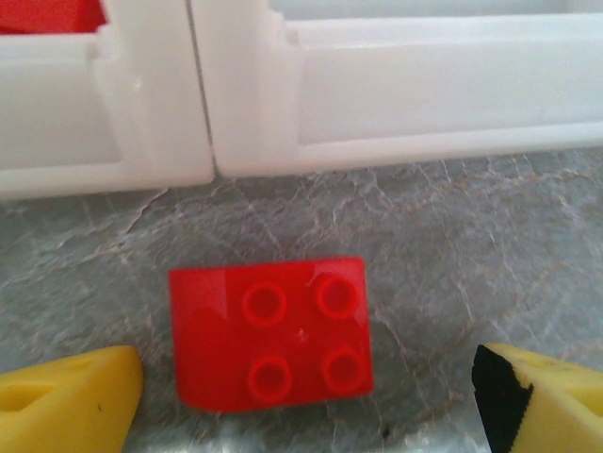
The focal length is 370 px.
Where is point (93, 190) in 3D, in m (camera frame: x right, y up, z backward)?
(-0.039, 0.007, -0.071)

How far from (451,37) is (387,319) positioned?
0.073 metres

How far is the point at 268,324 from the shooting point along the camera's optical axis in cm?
8.1

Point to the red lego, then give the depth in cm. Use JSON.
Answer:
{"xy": [268, 331], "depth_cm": 8.2}

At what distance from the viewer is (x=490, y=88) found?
6.9cm

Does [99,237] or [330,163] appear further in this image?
[99,237]

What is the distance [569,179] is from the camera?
115mm

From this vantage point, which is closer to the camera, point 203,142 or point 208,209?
point 203,142

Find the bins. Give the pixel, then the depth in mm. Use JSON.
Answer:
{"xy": [395, 85], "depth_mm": 65}

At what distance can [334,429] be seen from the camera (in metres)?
0.103

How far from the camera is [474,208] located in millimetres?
110

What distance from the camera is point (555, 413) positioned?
2.49 inches

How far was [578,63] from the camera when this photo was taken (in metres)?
0.069

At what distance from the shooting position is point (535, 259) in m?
0.112

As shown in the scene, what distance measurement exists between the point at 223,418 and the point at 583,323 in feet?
0.366

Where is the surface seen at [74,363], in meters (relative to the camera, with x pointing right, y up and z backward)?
(-0.049, -0.030, -0.082)

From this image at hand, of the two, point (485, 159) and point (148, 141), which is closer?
point (148, 141)

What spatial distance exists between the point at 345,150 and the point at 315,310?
3.6 cm

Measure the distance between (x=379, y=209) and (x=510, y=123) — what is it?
0.133 feet
